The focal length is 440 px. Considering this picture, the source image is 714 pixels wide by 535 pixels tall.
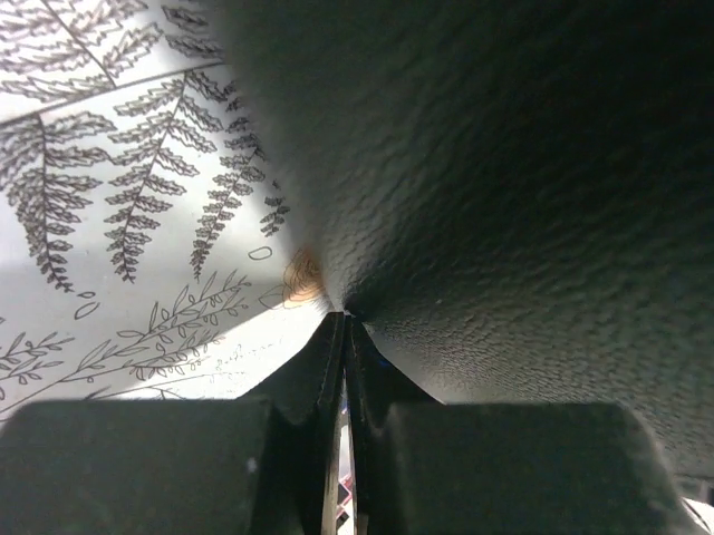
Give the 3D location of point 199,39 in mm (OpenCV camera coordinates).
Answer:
(-24, -38, 70)

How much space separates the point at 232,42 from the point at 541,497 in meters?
0.078

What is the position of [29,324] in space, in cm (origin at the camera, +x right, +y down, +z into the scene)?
(-6.0, 1.0, 8.2)

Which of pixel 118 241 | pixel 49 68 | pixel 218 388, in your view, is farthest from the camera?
pixel 218 388

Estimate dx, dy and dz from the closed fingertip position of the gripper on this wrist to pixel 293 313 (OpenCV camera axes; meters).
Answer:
(-0.019, -0.002, 0.015)

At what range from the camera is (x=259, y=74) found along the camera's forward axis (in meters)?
0.081

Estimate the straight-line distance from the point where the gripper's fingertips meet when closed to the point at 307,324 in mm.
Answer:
35

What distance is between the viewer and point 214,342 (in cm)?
13.5

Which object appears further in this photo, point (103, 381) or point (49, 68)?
point (103, 381)

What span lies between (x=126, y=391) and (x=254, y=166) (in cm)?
7.1

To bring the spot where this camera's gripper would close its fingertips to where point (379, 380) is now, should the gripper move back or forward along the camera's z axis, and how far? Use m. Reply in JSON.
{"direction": "back", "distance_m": 0.061}

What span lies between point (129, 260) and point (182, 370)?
0.054 meters

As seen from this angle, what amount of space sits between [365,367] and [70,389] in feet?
0.228

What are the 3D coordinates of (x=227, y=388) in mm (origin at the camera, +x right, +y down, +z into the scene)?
(-45, 44, 164)

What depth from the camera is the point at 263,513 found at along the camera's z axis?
1.28 inches

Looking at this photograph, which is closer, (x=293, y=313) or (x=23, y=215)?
(x=23, y=215)

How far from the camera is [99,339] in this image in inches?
3.85

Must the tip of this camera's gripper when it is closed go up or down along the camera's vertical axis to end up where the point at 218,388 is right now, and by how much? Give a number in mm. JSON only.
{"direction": "down", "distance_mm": 24}

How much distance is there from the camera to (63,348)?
91mm

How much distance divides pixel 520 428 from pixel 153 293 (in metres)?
0.090

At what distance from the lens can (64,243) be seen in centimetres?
7.6

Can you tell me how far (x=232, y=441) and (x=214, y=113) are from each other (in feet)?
0.220

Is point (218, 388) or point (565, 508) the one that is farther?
point (218, 388)

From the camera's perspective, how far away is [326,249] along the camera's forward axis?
5.23 inches

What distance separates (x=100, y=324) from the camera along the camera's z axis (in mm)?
95

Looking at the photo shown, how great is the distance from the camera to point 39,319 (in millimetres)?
83

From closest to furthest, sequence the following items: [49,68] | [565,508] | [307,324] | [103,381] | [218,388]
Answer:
[565,508], [49,68], [103,381], [218,388], [307,324]
